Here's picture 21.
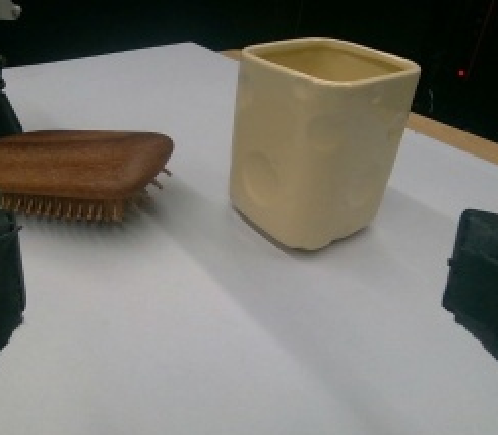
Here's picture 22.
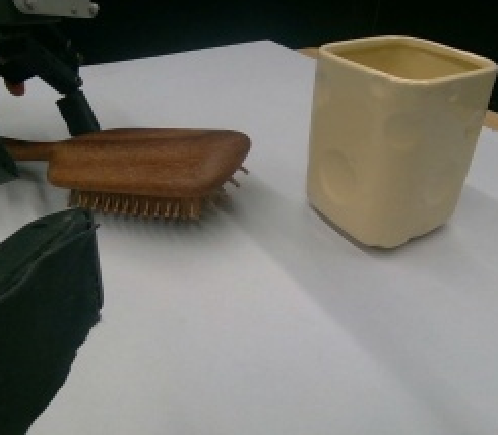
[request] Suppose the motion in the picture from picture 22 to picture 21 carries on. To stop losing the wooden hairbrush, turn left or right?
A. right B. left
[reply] B
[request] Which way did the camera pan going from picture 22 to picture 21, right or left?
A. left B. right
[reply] B
